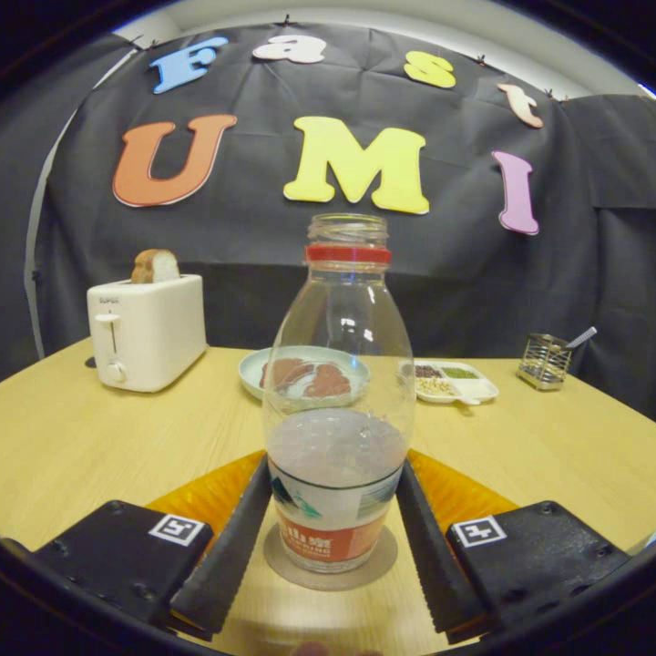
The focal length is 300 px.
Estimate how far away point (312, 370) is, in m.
0.096
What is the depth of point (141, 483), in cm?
20.2
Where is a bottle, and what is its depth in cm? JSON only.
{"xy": [340, 367], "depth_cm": 9.5}
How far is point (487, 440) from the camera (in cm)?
30.9
